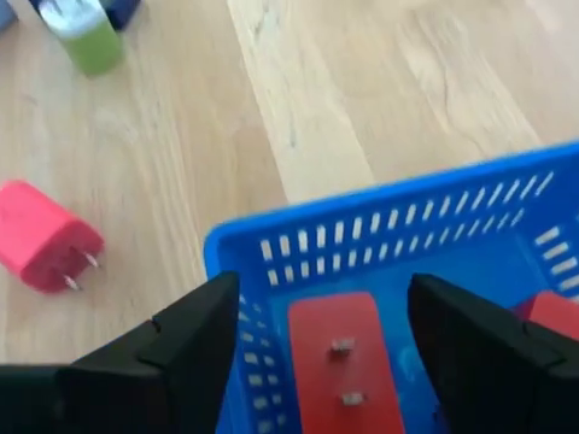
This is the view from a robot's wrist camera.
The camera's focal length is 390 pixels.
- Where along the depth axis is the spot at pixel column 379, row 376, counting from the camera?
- Approximately 4.3 inches.
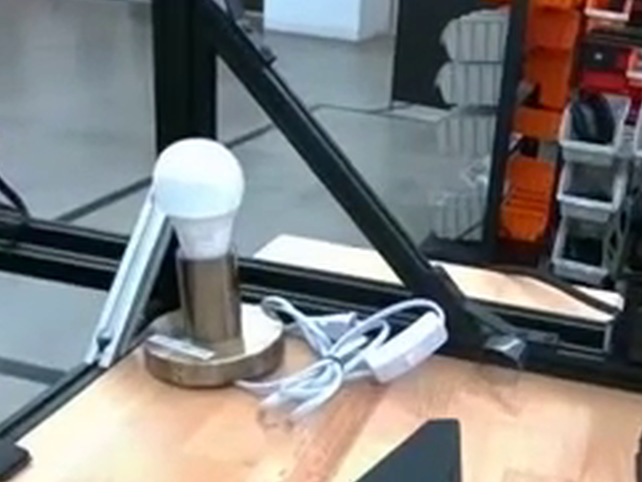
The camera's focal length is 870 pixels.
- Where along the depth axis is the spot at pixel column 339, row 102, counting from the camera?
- Approximately 186.0 inches.
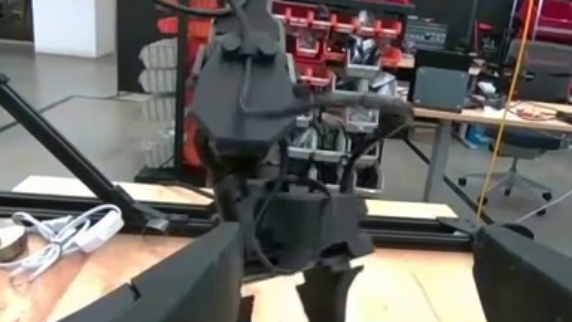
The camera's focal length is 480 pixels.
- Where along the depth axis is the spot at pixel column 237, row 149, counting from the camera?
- Approximately 11.7 inches.
